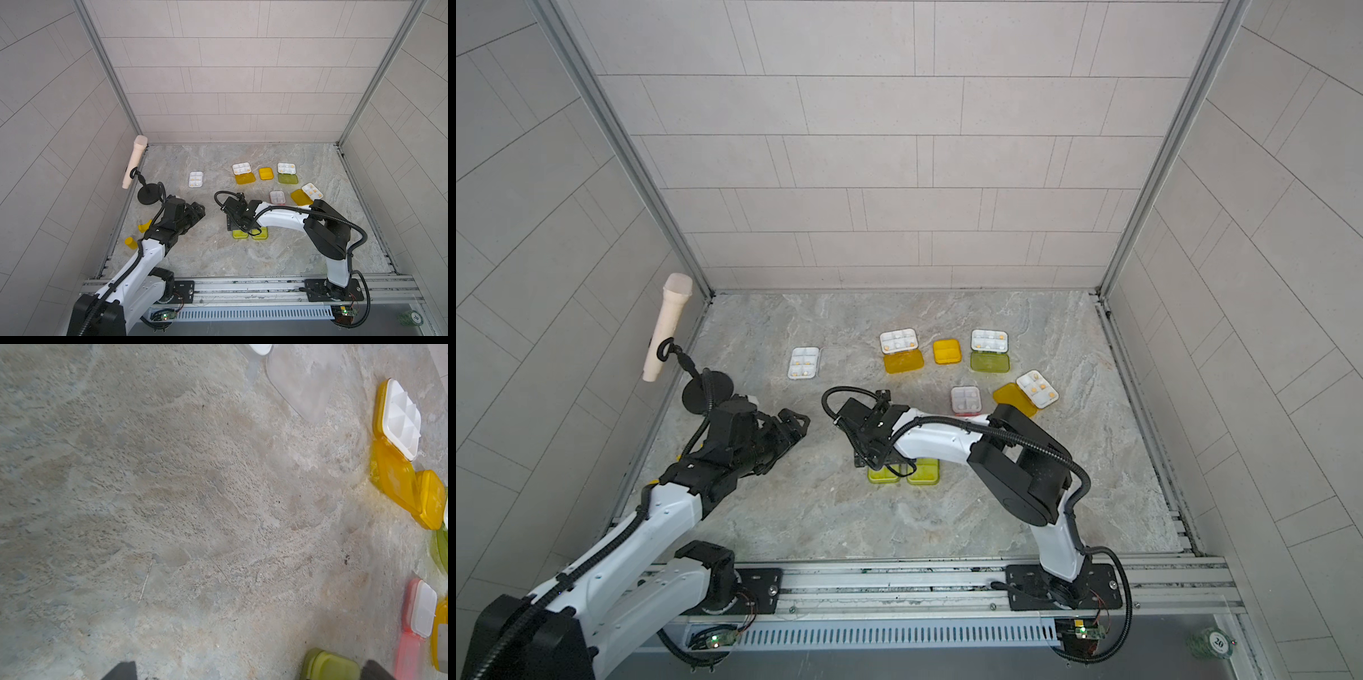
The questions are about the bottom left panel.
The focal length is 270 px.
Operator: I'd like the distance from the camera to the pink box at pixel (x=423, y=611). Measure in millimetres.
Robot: 353 mm
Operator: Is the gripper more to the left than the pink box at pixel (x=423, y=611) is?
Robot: Yep
